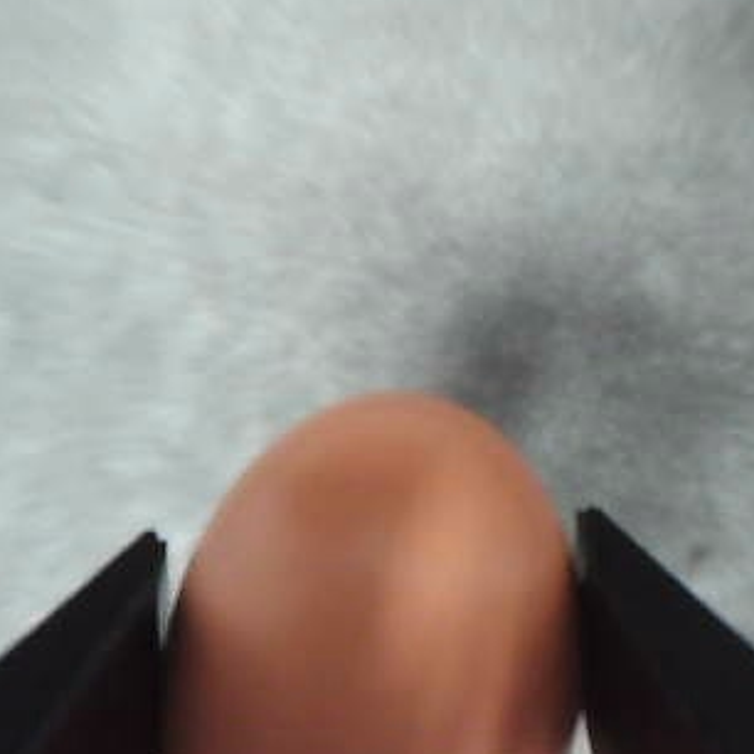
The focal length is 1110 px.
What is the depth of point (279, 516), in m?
0.106
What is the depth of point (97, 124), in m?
0.192
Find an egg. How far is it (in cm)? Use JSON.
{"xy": [370, 696], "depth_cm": 9.6}
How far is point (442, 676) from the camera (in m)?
0.097
